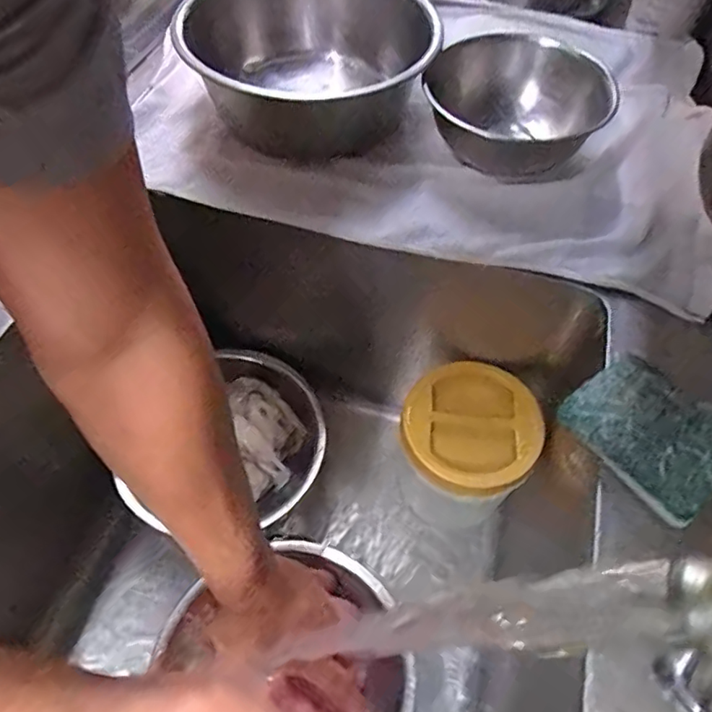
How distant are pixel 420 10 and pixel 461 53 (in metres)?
0.06

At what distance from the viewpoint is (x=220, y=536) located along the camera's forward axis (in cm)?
41.4

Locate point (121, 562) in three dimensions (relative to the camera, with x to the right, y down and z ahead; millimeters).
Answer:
(-263, 232, 627)

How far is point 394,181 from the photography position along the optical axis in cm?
52.1

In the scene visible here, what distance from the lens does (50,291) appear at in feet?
0.91

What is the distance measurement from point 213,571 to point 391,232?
1.032 ft

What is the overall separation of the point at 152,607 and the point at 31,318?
44.0cm

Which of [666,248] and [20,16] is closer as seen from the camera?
[20,16]

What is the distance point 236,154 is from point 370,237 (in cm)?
16.0

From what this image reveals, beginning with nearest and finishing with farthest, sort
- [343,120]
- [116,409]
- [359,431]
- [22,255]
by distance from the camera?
[22,255] → [116,409] → [343,120] → [359,431]

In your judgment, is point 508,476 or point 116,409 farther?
point 508,476

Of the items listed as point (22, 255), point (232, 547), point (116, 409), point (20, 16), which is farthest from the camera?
point (232, 547)

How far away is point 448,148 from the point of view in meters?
0.53

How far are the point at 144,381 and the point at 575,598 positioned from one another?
1.502ft

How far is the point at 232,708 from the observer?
0.973ft

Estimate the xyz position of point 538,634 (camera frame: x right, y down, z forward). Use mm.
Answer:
(180, 275, 554)

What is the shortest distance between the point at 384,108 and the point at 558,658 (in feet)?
1.82

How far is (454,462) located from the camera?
54.5 centimetres

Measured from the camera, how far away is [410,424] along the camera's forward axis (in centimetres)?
56.1

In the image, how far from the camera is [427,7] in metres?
0.54

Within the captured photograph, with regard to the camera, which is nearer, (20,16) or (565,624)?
(20,16)

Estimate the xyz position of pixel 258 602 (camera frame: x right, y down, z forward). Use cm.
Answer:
(-8.1, 20.5, 46.6)

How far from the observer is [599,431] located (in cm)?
37.1
